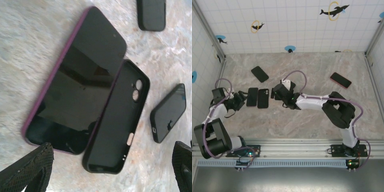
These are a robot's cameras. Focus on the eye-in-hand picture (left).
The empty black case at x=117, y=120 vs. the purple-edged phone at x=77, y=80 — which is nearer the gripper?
the purple-edged phone
